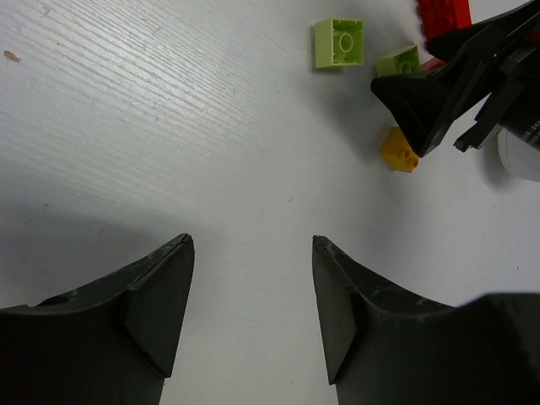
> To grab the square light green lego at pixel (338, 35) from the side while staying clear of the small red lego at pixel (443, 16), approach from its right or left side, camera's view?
left
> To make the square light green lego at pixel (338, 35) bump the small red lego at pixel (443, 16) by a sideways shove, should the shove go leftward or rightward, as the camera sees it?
rightward
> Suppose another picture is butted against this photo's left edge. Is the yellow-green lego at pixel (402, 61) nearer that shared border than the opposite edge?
no
